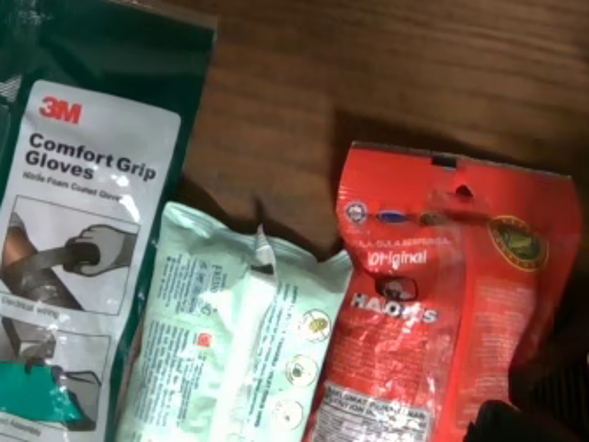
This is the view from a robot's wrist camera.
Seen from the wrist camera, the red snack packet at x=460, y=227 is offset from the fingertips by 9.8 cm right.
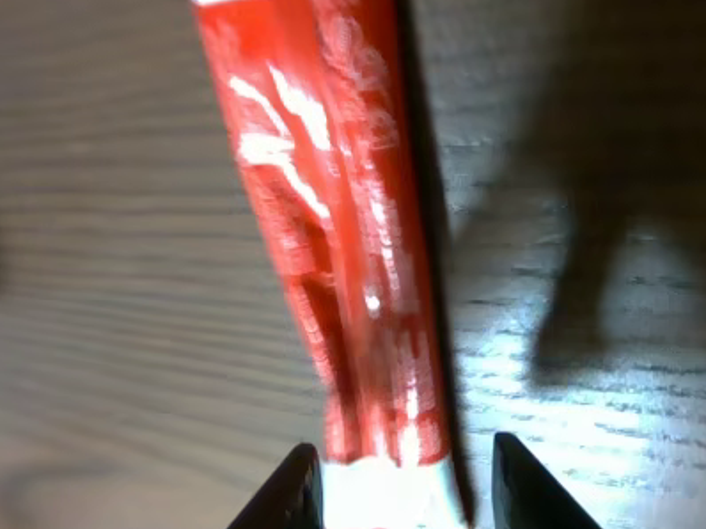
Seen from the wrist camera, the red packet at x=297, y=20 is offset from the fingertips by 1.4 cm left.
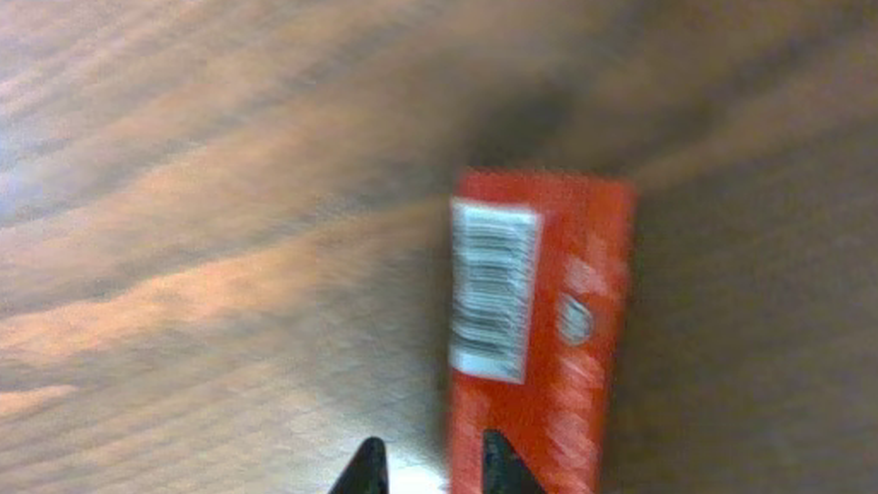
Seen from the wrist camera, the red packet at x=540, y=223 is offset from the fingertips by 2.2 cm right.
